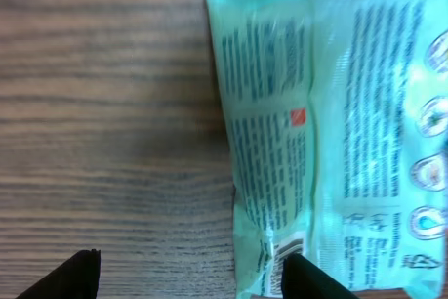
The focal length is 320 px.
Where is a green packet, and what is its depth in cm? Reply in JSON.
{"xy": [337, 47], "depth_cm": 9.2}
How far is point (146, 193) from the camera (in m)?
0.135
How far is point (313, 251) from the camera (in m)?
0.117
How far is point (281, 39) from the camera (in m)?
0.093
